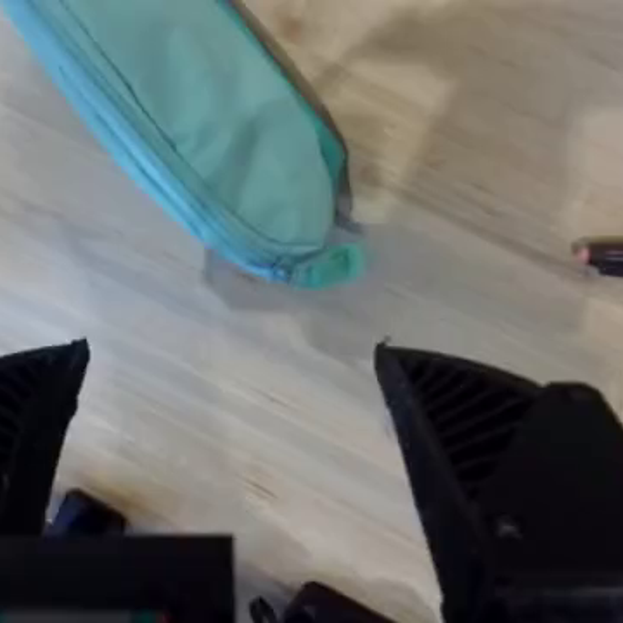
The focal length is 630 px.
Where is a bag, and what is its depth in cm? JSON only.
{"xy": [166, 71], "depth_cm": 25.0}
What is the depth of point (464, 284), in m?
0.33
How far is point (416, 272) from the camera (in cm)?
32.9
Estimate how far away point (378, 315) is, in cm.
34.2
